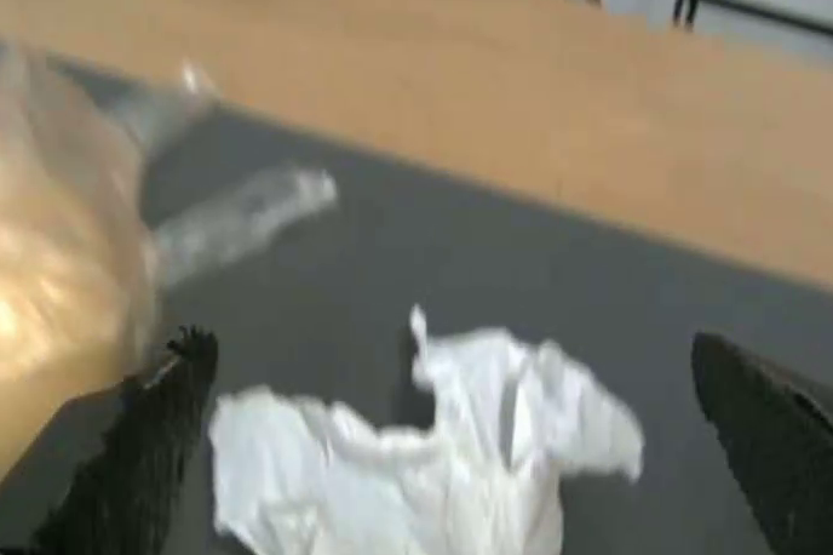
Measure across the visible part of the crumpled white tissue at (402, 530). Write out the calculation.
Real span ≈ 8.8 cm
Edge pixels: (214, 521), (562, 539)
Span in the image = √((562 − 214)² + (539 − 521)²) = 348 px
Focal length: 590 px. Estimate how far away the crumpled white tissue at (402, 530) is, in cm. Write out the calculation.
Depth = focal length × real span / span in the image = 590 × 8.8 / 348 = 14.9 cm
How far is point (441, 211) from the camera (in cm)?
25.5
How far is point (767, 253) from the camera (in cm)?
27.6
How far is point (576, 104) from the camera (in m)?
0.34
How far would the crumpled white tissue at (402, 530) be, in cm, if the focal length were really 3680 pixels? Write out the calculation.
Depth = focal length × real span / span in the image = 3680 × 8.8 / 348 = 93.1 cm
